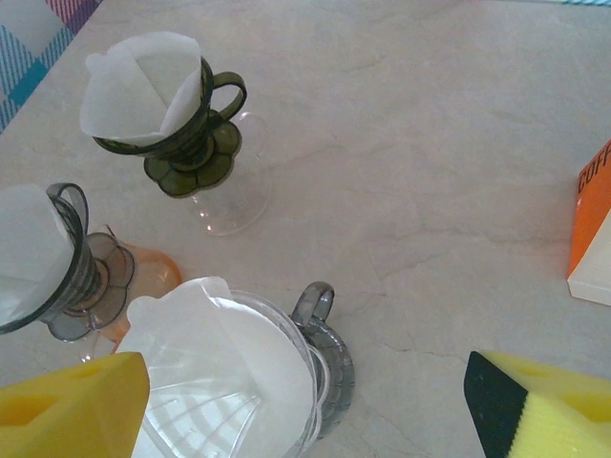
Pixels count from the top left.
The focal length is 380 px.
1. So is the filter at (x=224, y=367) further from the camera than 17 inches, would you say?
no
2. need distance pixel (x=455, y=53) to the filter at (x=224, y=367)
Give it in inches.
around 17.8 inches
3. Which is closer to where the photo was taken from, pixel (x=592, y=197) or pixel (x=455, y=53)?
pixel (x=592, y=197)
